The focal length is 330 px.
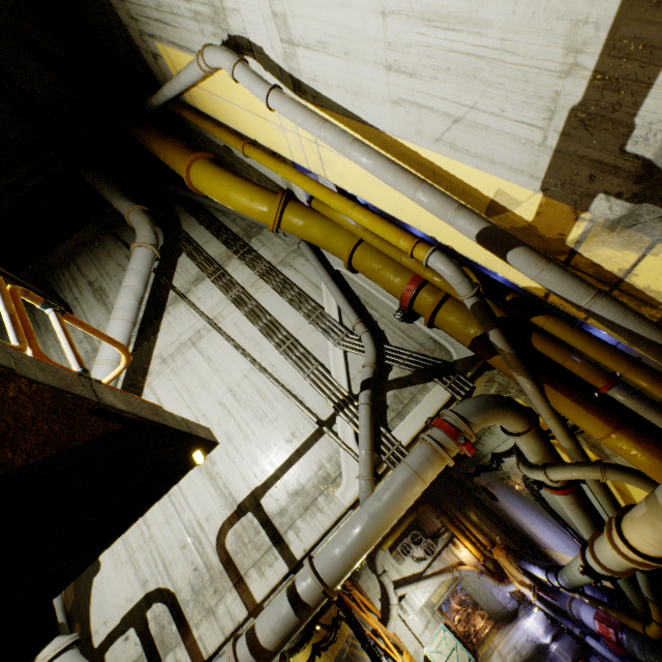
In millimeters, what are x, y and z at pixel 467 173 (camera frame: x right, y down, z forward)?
(1467, -1701, 3570)

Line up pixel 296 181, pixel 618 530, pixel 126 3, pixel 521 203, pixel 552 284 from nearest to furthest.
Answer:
pixel 552 284, pixel 521 203, pixel 618 530, pixel 296 181, pixel 126 3

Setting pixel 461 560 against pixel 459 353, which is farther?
pixel 461 560

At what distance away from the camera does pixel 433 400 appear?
232 inches

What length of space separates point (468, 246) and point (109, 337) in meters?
4.41

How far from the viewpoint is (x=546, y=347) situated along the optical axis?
4.74 meters

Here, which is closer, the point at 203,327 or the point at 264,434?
the point at 264,434

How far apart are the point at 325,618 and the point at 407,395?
1207cm

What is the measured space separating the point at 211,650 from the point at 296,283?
6.73 meters

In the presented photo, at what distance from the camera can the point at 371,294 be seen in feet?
24.2

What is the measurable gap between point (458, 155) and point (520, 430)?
4511 mm

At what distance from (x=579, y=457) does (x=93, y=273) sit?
495 inches

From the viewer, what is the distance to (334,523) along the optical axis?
552 cm

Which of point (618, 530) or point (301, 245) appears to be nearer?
point (618, 530)

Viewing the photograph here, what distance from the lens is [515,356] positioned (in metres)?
4.77

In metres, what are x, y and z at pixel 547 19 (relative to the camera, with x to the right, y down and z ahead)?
(1.45, -2.08, 2.21)

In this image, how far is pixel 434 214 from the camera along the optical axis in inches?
142

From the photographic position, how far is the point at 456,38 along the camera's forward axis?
2717mm

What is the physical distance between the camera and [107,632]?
17.8 feet

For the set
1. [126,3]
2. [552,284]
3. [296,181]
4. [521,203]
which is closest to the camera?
[552,284]

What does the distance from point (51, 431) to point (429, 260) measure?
4.27 meters

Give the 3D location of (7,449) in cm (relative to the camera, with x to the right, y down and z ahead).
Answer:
(-179, 66, 183)

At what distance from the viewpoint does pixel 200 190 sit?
7.84 metres
